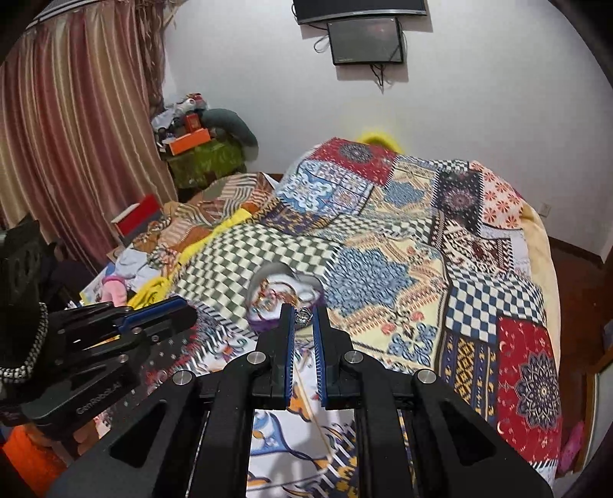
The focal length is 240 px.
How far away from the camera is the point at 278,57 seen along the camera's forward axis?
3.700 ft

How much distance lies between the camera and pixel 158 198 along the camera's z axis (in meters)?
1.632

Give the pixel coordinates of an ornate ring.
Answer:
(304, 316)

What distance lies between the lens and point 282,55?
1109 mm

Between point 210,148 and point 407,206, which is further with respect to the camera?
point 210,148

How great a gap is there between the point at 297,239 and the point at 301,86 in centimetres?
131.3

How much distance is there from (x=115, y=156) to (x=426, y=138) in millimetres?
2121

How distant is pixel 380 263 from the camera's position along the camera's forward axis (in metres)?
0.333

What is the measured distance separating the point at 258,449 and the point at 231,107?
6.401 ft

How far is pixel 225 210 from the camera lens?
1.014 metres

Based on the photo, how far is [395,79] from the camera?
95.6 centimetres

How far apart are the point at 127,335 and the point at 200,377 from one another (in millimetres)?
82

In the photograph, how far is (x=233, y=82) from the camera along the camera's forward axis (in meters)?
1.364

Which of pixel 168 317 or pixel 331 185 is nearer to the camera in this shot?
pixel 168 317

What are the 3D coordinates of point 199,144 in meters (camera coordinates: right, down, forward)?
(-0.658, -0.724, 1.357)

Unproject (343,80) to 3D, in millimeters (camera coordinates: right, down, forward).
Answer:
(263, -1005, 1095)

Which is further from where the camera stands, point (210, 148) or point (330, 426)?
point (210, 148)

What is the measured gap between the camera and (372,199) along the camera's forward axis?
576 millimetres
